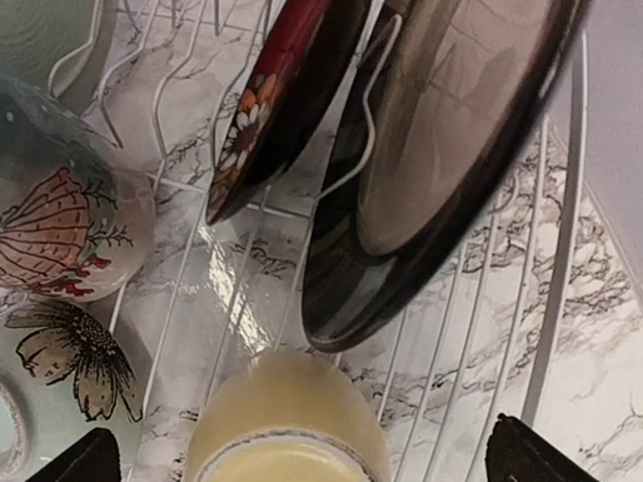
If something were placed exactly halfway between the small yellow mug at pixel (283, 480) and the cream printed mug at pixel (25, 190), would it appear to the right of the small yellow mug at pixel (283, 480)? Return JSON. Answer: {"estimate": "no"}
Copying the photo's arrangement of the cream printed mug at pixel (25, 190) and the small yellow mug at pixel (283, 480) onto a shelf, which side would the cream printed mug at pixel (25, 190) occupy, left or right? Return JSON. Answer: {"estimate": "left"}
